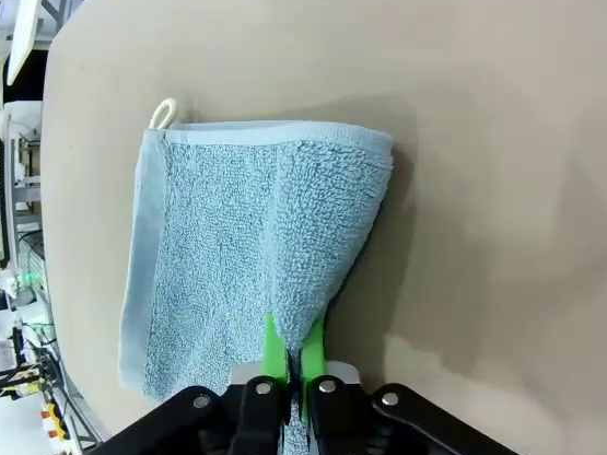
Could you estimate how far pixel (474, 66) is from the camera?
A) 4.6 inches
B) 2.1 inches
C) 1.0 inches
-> A
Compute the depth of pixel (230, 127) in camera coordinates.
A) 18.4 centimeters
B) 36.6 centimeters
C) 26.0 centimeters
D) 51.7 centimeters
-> A
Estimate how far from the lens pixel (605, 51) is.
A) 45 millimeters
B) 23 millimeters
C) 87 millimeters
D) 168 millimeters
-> C
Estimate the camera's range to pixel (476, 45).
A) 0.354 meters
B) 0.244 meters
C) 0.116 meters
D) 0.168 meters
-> C
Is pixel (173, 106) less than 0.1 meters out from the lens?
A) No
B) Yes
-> A
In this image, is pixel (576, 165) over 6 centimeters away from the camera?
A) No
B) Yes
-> B
